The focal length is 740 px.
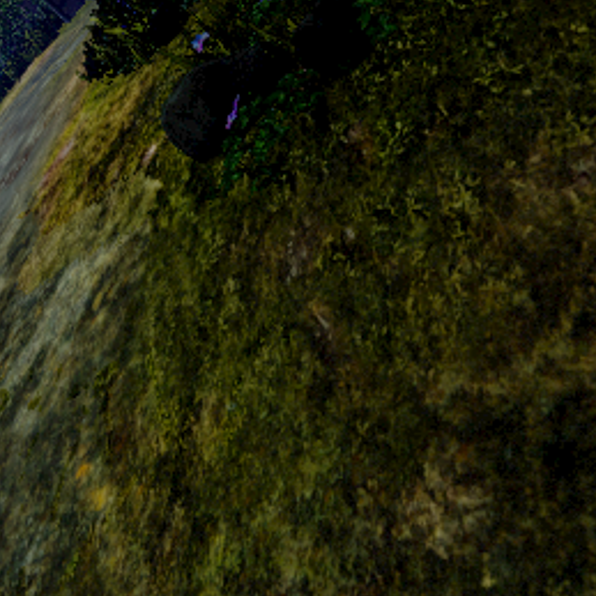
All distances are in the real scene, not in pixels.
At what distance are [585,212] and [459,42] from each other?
625 mm

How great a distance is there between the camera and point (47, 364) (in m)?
2.97

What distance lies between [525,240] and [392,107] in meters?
0.59

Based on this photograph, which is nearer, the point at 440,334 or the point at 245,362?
the point at 440,334

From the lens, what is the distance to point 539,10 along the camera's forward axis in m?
1.73

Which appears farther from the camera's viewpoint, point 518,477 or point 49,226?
point 49,226

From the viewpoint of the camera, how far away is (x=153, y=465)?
2158 millimetres

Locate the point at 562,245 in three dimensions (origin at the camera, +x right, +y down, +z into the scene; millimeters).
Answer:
(509, -122, 1528)

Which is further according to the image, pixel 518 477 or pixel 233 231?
pixel 233 231

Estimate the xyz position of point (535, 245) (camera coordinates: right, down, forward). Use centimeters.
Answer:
(47, -13, 157)

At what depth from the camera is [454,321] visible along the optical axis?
164 centimetres

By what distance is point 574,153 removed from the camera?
1.57 m

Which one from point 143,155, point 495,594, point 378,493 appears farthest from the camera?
point 143,155

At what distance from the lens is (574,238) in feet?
4.97

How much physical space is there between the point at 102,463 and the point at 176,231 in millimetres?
777

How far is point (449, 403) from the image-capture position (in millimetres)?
1588

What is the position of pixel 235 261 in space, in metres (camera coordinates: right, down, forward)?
(-0.19, -0.13, 2.24)

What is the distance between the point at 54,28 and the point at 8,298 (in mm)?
9298

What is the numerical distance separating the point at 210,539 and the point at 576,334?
0.96 metres

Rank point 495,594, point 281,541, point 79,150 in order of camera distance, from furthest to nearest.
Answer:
point 79,150
point 281,541
point 495,594

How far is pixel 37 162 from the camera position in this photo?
5714 mm

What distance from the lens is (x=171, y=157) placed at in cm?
301

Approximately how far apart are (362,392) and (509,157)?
24.1 inches
